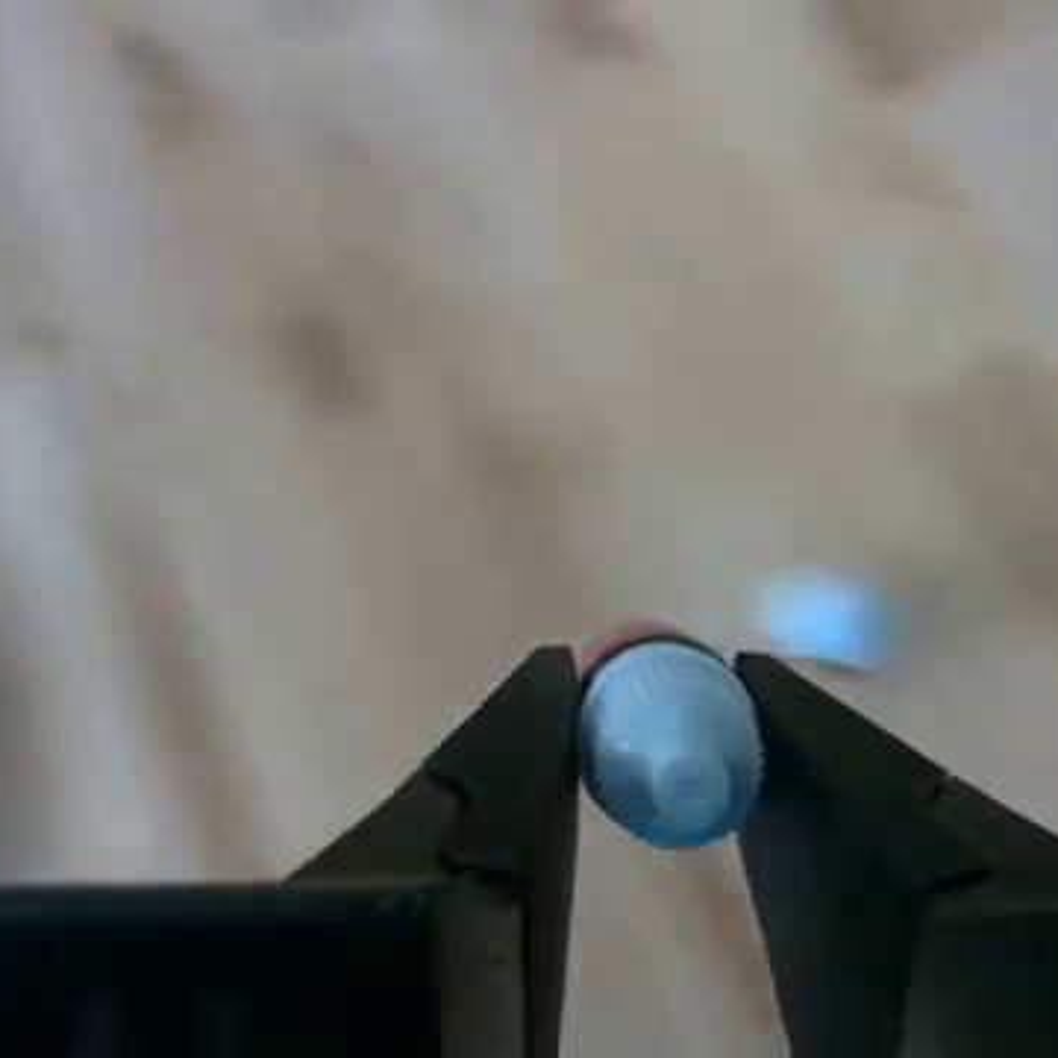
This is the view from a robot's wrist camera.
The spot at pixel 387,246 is 0.0 centimetres above the table.
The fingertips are 11.3 centimetres off the table.
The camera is 22.3 centimetres above the table.
